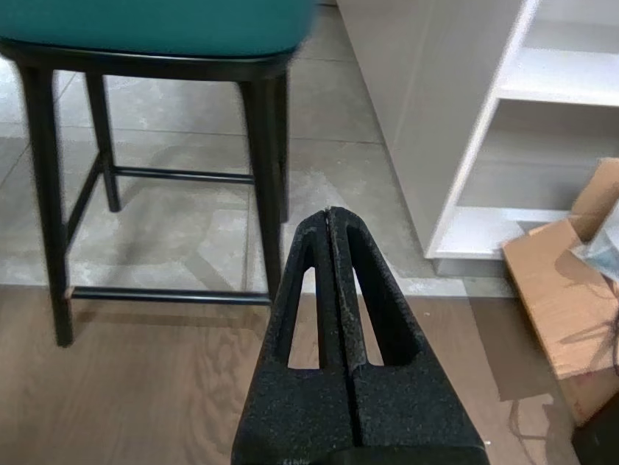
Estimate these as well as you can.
What's the camera depth reading for the surface at (433, 185)?
Around 92.8 cm.
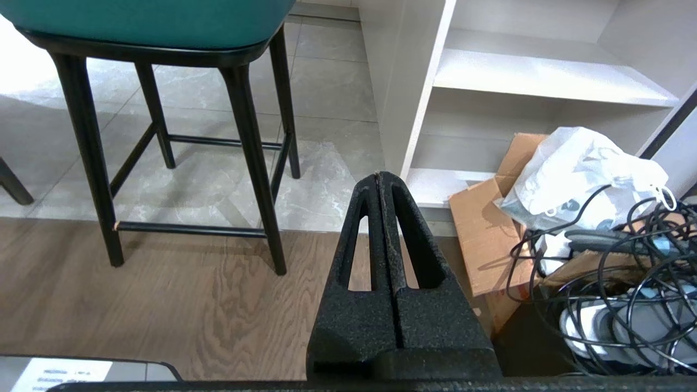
What's the camera depth reading for the surface at (355, 35)?
Around 213.8 cm.
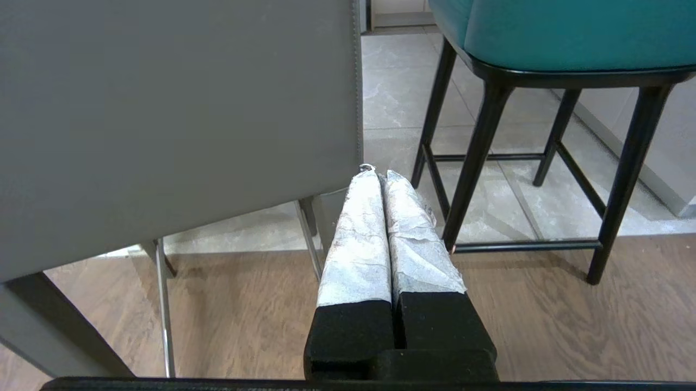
What's the camera depth reading for the surface at (634, 197)?
Around 106.7 cm.
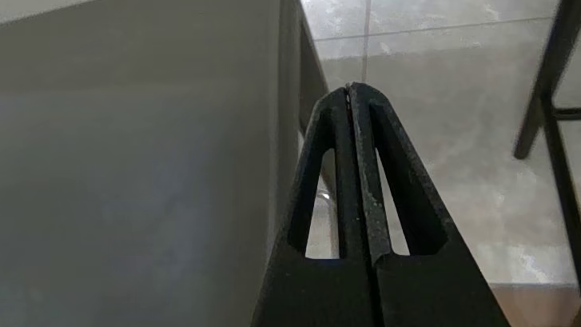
What's the camera depth reading for the surface at (519, 49)?
Around 104.5 cm.
